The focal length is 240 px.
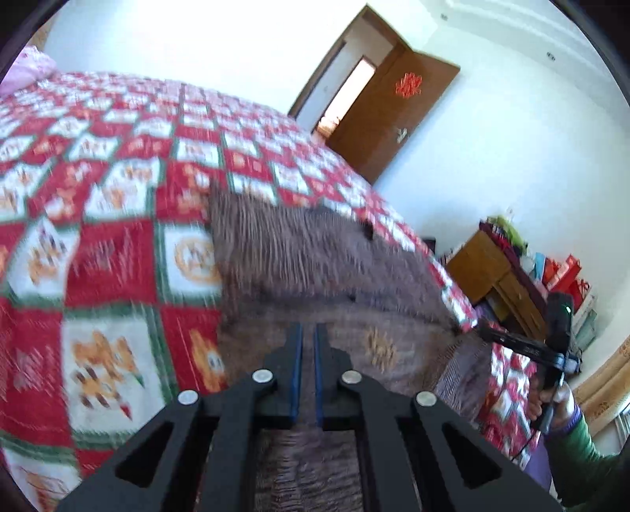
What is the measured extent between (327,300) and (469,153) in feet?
7.213

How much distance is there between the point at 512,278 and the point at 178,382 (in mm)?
1565

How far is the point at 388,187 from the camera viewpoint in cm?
229.3

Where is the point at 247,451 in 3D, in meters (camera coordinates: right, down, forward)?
(-0.016, 0.048, 0.048)

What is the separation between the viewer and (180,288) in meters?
0.171

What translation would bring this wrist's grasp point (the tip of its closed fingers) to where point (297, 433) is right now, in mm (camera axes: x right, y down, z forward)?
(-7, 78, 8)

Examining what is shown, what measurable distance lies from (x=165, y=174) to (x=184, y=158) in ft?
0.198

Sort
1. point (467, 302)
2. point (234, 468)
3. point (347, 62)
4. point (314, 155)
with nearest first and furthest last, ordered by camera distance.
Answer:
1. point (234, 468)
2. point (467, 302)
3. point (314, 155)
4. point (347, 62)

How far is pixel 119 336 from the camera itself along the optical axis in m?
0.118

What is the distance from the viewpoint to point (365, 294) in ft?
0.942

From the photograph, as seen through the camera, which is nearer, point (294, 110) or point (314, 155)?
point (314, 155)

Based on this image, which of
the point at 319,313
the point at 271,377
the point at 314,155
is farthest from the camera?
the point at 314,155

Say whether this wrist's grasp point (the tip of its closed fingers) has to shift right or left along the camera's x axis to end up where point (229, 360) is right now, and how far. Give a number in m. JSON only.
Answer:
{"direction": "left", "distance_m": 0.054}

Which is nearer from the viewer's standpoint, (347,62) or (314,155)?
(314,155)

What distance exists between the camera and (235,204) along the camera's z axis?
0.857ft

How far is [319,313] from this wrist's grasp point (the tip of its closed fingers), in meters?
0.101

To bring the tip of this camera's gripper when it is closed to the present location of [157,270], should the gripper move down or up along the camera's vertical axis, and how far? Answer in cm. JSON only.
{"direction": "up", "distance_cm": 3.3}

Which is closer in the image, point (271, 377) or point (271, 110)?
point (271, 377)

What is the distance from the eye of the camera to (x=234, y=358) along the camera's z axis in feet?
0.504

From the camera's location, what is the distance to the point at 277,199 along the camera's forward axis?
1.225 feet

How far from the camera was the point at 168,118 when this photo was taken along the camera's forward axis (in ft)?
1.293

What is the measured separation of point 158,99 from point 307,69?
6.396ft

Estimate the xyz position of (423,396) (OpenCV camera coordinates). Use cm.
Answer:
(3.8, 4.2, 6.5)

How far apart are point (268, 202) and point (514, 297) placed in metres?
1.474

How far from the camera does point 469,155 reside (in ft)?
5.223

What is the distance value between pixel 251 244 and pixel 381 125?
8.556ft

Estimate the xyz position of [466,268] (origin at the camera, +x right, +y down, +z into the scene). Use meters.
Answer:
(0.976, 0.001, 1.256)
